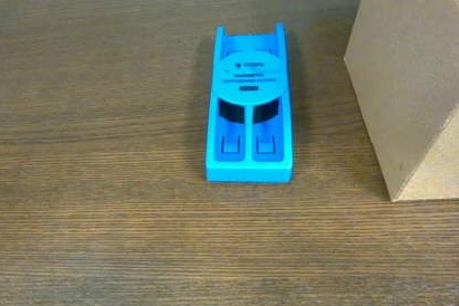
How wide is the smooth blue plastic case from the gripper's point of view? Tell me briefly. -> It measures about 52 millimetres.
